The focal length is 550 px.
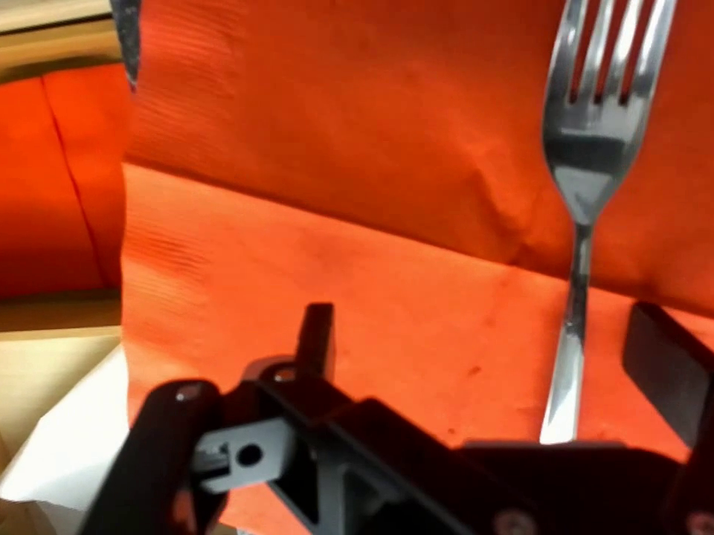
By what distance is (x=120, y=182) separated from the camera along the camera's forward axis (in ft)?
1.071

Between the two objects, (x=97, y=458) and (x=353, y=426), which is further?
(x=97, y=458)

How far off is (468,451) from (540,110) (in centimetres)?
9.1

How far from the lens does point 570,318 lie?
0.499 feet

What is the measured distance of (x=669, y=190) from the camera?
0.140 metres

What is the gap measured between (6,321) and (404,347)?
27.6 centimetres

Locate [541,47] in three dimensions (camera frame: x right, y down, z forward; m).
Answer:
(0.047, -0.056, 0.136)

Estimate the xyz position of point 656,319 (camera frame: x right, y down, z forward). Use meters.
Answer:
(0.080, 0.014, 0.143)

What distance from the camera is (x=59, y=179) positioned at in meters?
0.332

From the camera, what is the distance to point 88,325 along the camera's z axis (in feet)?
1.001

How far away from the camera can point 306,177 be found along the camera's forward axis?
0.518 ft

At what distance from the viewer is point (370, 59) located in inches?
5.71

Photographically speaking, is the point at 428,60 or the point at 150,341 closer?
the point at 428,60

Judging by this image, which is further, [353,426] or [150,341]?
[150,341]

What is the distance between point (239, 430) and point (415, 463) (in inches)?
1.70

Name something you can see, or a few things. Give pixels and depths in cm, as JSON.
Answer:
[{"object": "metal fork", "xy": [589, 172], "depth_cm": 13.9}, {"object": "orange napkin", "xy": [377, 296], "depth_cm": 16.4}]

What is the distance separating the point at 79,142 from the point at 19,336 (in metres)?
0.115

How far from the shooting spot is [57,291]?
35.6 cm
